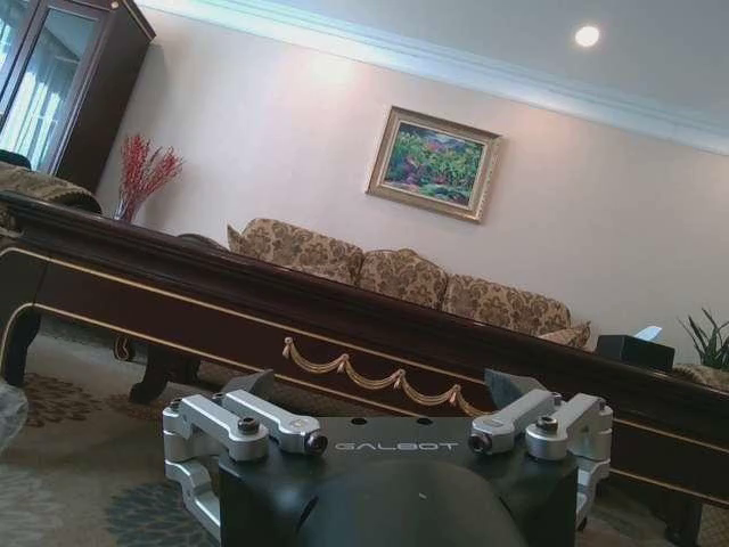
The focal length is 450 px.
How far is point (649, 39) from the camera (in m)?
2.55
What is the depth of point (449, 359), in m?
0.83
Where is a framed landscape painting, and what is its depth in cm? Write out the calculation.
Pixel: (434, 164)
Edge pixels: (379, 149), (490, 179)
Span in pixels = √((490 − 379)² + (179 − 149)²) = 115 px
Actual span ≈ 78.1 cm
Depth = focal length × actual span ÷ span in pixels = 450 × 78.1 ÷ 115 = 305.6 cm
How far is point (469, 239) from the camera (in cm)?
296.9
